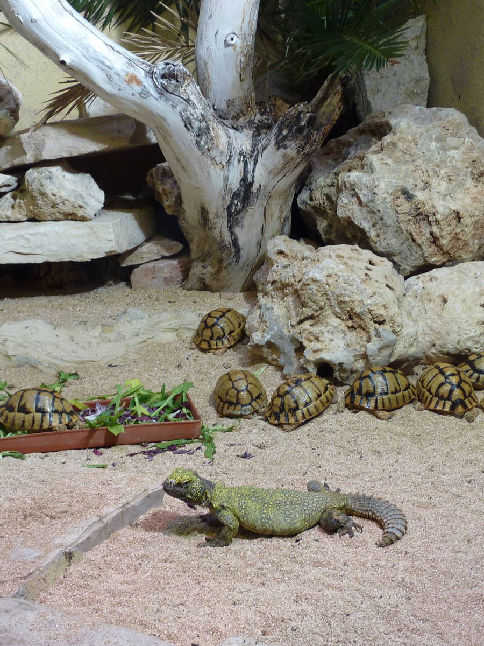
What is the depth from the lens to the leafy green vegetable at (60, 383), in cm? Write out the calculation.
Edge pixels: (41, 384), (79, 376)
Real size parallel to the image plane ≈ 6.5 cm
Apparent size = √((79 - 41)² + (384 - 376)²) = 39 px
Focal length ≈ 1040 px
Distance from the camera = focal length × real size / apparent size = 1040 × 6.5 / 39 = 173.3 cm
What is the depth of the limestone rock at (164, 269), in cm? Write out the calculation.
Edge pixels: (130, 279), (190, 265)
Real size parallel to the image plane ≈ 14.3 cm
Apparent size = √((190 - 130)² + (279 - 265)²) = 62 px
Distance from the camera = focal length × real size / apparent size = 1040 × 14.3 / 62 = 239.9 cm
